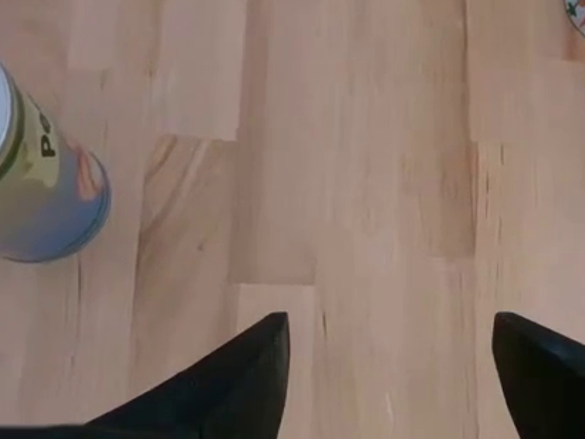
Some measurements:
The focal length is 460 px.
The approach depth from the fingertips to the tomato-print can at (6, 188) is about 0.06 meters.
To face the tomato-print can at (6, 188) head-on, the hand should translate 0.13 meters left and 0.02 meters up.
